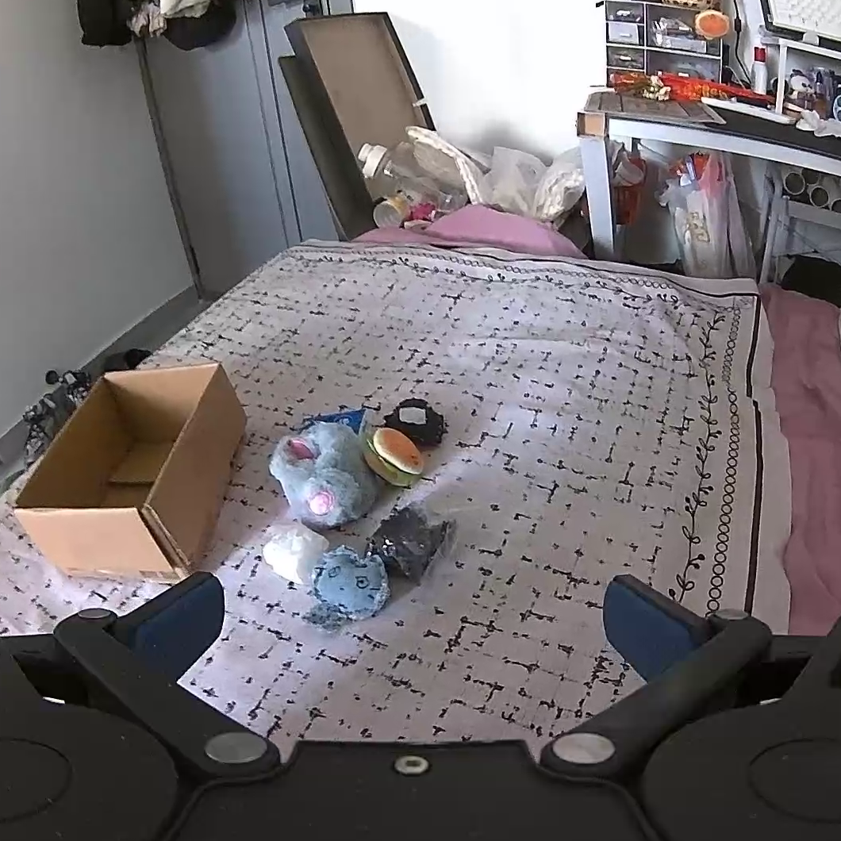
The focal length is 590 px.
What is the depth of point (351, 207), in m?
1.102
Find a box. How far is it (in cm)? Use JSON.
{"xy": [123, 515], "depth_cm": 41.0}
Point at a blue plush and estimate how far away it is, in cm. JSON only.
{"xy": [325, 479], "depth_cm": 46.0}
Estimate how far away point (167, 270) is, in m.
1.861
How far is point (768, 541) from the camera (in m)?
0.423
